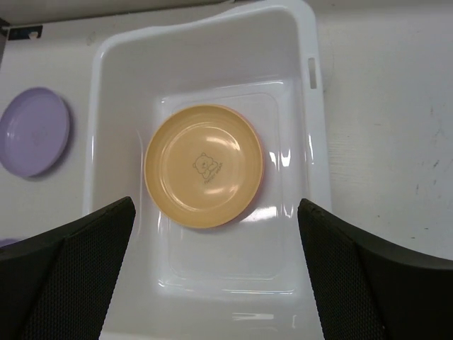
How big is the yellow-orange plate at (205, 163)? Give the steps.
Actual size: about 19.7 cm
Opposite edges: (160, 209), (247, 122)
Size in pixels = sqrt((247 - 160)^2 + (209 - 122)^2) = 123 px
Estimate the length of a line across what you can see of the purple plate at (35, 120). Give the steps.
Actual size: about 19.6 cm
Opposite edges: (35, 88), (35, 175)
Size in pixels = 175 - 88 = 87 px
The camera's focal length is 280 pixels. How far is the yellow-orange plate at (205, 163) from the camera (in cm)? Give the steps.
Depth = focal length * actual size / size in pixels = 280 * 19.7 / 123 = 44.8 cm
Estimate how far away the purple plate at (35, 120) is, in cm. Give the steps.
Depth = focal length * actual size / size in pixels = 280 * 19.6 / 87 = 63.1 cm
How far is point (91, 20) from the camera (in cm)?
61.8
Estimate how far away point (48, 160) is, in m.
0.589
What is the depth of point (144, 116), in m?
0.502
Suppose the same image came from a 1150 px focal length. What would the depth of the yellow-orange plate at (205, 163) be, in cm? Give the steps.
Depth = focal length * actual size / size in pixels = 1150 * 19.7 / 123 = 184.2 cm
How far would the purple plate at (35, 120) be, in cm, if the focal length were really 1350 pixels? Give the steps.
Depth = focal length * actual size / size in pixels = 1350 * 19.6 / 87 = 304.1 cm
